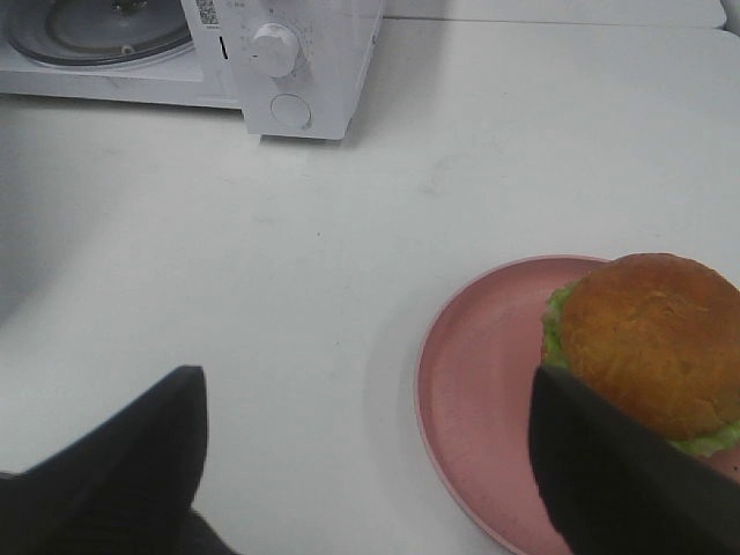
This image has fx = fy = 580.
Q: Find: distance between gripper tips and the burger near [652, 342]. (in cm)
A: 19.3
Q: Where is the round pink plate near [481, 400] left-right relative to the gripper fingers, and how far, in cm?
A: 7.4 to the right
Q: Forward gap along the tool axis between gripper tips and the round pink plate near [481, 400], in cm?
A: 20.7
